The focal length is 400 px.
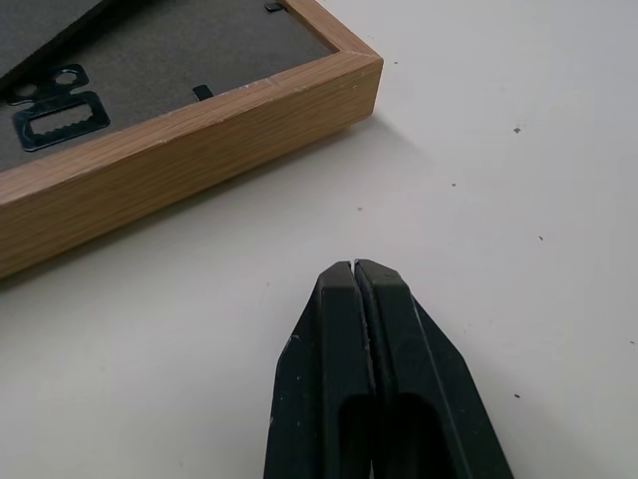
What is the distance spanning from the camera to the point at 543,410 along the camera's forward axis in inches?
3.64

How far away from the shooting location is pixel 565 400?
0.094 metres

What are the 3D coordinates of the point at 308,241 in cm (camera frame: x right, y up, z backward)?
(-0.2, -0.1, -11.8)

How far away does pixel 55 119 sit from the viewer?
0.108 metres

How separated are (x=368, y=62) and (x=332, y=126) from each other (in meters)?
0.022

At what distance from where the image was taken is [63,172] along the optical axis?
0.305ft

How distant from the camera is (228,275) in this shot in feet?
0.365

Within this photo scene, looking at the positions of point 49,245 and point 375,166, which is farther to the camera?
point 375,166

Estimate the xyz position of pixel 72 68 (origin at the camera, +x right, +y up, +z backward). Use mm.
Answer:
(-75, 53, -120)

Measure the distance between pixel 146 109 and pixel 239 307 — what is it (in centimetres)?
6.2

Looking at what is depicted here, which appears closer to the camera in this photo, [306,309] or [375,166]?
[306,309]

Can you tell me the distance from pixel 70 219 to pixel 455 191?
114mm

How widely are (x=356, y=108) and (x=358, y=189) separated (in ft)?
0.085

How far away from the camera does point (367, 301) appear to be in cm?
7.3

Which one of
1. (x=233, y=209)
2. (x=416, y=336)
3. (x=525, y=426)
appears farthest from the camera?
(x=233, y=209)

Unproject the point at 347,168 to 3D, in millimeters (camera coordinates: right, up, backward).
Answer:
(11, 24, -132)

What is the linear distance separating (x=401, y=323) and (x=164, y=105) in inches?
3.56

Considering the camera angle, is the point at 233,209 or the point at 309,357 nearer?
the point at 309,357

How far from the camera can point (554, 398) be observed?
0.309ft

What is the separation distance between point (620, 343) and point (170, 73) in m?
0.150

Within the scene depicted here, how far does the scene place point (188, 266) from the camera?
0.112 meters

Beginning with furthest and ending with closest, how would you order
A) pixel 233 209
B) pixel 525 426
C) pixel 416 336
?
pixel 233 209 → pixel 525 426 → pixel 416 336

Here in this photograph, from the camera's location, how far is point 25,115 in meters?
0.110
